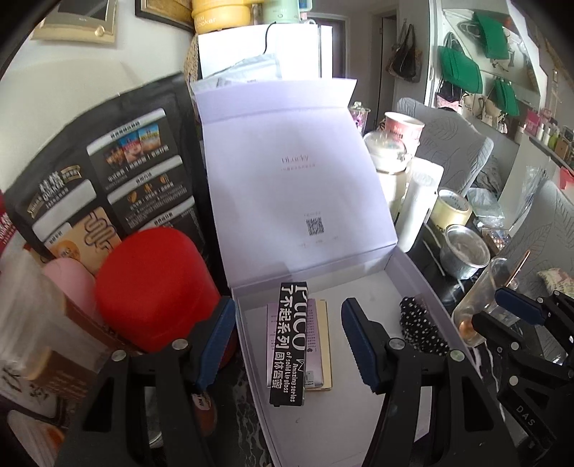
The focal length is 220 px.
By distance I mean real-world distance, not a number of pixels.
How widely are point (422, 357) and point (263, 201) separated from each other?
0.735 feet

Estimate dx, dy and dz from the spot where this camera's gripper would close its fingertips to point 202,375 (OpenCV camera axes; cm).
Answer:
(-2.8, 0.9, -7.1)

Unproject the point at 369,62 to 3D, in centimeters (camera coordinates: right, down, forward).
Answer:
(112.0, -241.7, 204.3)

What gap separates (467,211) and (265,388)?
47.5 cm

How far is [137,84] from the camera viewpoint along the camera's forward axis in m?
0.134

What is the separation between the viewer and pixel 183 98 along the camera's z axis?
16.9cm

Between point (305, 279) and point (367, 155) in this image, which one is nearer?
point (305, 279)

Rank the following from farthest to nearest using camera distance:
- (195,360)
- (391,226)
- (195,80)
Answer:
1. (195,80)
2. (391,226)
3. (195,360)

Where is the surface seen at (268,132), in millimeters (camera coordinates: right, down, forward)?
(-24, -148, 267)

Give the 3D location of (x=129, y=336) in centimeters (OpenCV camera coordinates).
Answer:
(-11.1, 6.7, 11.8)

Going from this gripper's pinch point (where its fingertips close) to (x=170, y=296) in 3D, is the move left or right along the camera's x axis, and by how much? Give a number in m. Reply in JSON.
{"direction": "left", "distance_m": 0.077}

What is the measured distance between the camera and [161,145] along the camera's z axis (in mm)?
177

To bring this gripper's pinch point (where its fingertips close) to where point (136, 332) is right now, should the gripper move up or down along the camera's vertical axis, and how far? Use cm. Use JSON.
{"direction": "down", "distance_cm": 2.7}

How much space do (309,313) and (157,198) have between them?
193 mm

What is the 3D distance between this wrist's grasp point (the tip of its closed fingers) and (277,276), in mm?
113

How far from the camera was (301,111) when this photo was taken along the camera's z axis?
0.916ft

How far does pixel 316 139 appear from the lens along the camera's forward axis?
27.4 centimetres

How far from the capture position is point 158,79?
0.144 metres

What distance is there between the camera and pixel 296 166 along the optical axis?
0.264m

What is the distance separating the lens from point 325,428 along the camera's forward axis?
167mm

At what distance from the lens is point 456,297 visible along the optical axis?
265mm

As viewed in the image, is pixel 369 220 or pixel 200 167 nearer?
pixel 200 167

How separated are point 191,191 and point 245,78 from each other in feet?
0.965

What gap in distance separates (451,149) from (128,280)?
29.57 inches

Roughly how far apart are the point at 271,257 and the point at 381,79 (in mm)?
3015

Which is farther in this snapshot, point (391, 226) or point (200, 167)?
point (391, 226)

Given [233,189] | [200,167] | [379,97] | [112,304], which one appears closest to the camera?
[112,304]
